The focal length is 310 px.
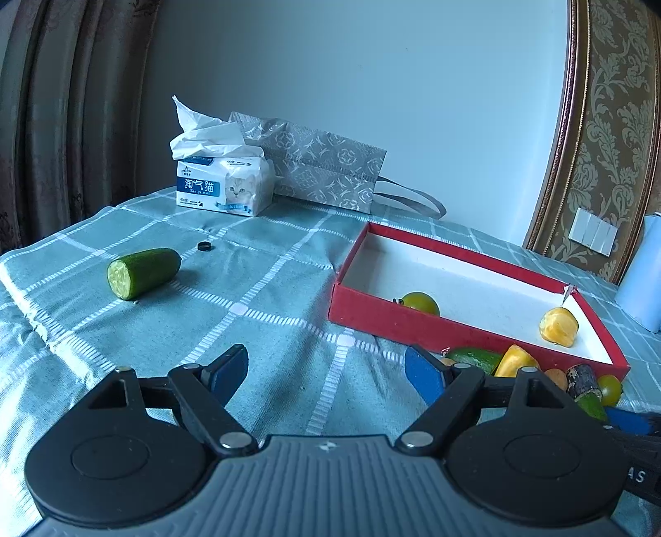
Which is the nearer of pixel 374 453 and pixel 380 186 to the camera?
pixel 374 453

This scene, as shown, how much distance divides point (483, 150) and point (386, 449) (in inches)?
31.87

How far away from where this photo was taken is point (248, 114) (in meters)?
0.77

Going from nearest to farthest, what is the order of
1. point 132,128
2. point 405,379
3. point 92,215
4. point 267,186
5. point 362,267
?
point 405,379 → point 362,267 → point 267,186 → point 92,215 → point 132,128

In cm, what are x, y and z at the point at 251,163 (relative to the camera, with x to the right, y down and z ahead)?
(-10.2, -15.1, 39.1)

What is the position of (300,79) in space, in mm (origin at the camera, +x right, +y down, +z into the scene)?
(-73, -523, 704)

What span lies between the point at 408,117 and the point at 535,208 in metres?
0.40

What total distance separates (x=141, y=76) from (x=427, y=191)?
3.214 ft

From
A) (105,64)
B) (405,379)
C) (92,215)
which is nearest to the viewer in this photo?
(405,379)

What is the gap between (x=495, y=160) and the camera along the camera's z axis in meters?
0.67

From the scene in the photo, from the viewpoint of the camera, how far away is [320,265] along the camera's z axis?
32.1 centimetres

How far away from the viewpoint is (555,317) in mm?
263

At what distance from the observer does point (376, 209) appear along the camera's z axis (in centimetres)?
57.4

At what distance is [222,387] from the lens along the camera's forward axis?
10.4cm

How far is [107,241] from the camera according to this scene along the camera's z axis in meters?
0.28

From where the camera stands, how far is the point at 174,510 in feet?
0.12

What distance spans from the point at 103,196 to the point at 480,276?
3.148 feet

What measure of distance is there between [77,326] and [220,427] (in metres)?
0.19

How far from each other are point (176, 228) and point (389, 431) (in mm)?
319

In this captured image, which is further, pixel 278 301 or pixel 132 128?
pixel 132 128

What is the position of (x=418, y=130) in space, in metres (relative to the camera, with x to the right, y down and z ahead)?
(0.231, -0.366, 0.697)

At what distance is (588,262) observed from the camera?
0.64 meters

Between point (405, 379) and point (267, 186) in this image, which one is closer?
point (405, 379)
